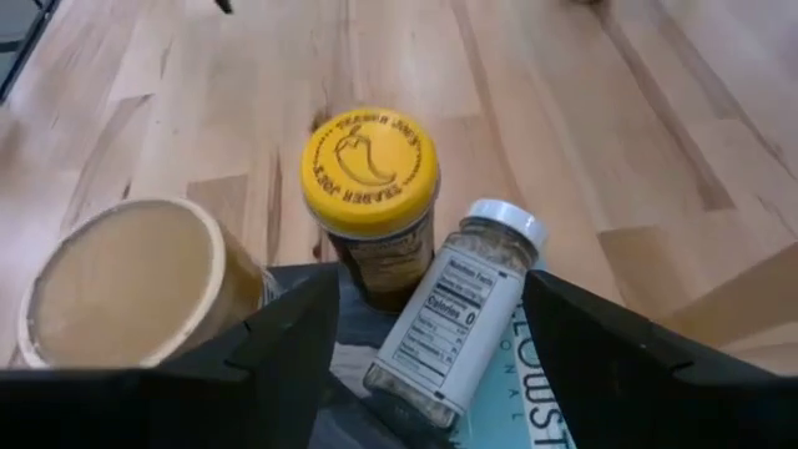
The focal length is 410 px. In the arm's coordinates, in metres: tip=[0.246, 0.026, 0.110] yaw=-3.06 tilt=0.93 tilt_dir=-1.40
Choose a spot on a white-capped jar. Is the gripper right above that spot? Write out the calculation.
White-capped jar: at (455, 313)
Going straight down, the gripper lands at: (440, 357)
Gap right in the image ≈ 0.008 m
Gap up in the image ≈ 0.018 m
Image right, in the arm's axes = (cos(yaw), sin(yaw)) = (cos(-3.06), sin(-3.06)) = (-0.997, -0.082)
Image up, in the arm's axes = (-sin(yaw), cos(yaw)) = (0.082, -0.997)
Move = gap right × image right + gap up × image up = 0.008 × (-0.997, -0.082) + 0.018 × (0.082, -0.997) = (-0.007, -0.019) m
Goal = tip + move = (0.246, 0.026) + (-0.007, -0.019) = (0.239, 0.007) m
Length of the move = √((-0.007)² + (-0.019)²) = 0.02025 m
Lined up (within 0.02 m)? 0.02025 ≥ 0.02, so no
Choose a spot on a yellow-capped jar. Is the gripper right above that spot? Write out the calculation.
Yellow-capped jar: at (370, 164)
Going straight down, the gripper lands at: (440, 357)
Gap right in the image ≈ -0.019 m
Gap up in the image ≈ 0.049 m
Image right, in the arm's axes = (cos(yaw), sin(yaw)) = (cos(-3.06), sin(-3.06)) = (-0.997, -0.082)
Image up, in the arm's axes = (-sin(yaw), cos(yaw)) = (0.082, -0.997)
Move = gap right × image right + gap up × image up = -0.019 × (-0.997, -0.082) + 0.049 × (0.082, -0.997) = (0.023, -0.047) m
Goal = tip + move = (0.246, 0.026) + (0.023, -0.047) = (0.269, -0.021) m
Length of the move = √(0.023² + (-0.047)²) = 0.052 m
Lined up (within 0.02 m)? 0.052 ≥ 0.02, so no
